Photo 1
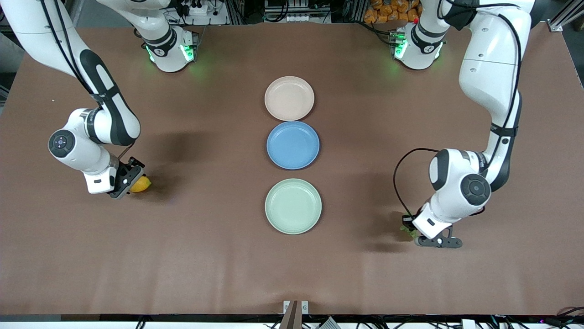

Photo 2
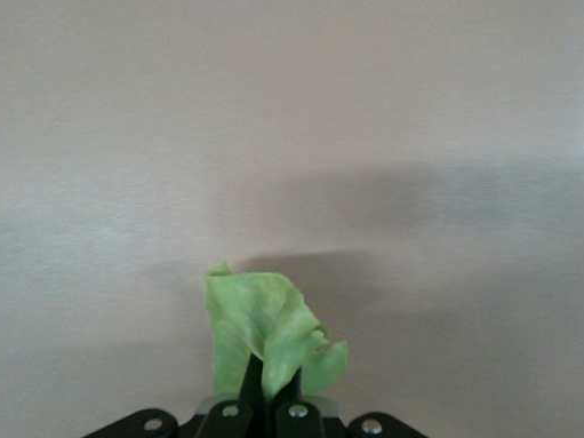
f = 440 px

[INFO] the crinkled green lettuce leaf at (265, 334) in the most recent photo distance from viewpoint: 14.2 centimetres.
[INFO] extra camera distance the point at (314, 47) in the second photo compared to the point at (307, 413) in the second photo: 8.2 centimetres.
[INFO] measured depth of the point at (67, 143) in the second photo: 19.8 centimetres.
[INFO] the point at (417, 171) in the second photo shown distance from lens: 19.9 centimetres.
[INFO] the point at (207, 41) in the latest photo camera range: 19.8 centimetres.
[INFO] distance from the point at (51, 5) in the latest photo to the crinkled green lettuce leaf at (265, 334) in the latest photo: 17.2 centimetres.
